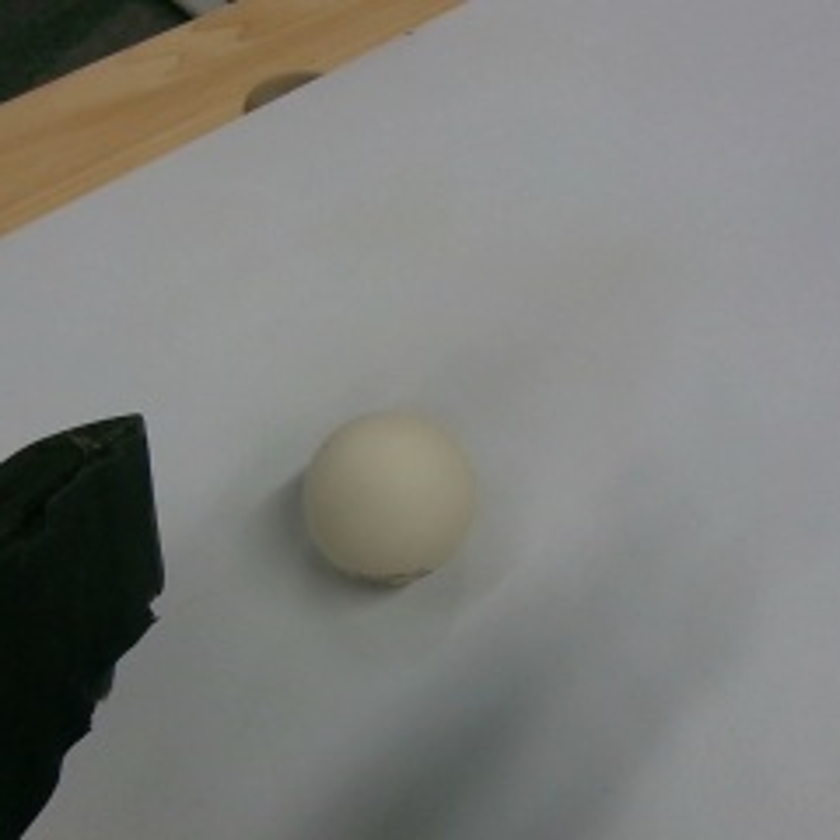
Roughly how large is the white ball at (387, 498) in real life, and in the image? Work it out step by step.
Physical size ≈ 4.0 cm
Edge pixels: (308, 538), (468, 458)
Size in the image = √((468 − 308)² + (538 − 458)²) = 179 px
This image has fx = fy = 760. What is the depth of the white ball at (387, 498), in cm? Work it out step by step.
Distance = focal length × physical size / size in the image = 760 × 4.0 / 179 = 17.0 cm
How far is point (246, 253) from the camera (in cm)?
24.8
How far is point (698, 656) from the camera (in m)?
0.183
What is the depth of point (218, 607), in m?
0.183
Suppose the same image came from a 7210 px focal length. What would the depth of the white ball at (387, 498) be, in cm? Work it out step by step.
Distance = focal length × physical size / size in the image = 7210 × 4.0 / 179 = 161.1 cm
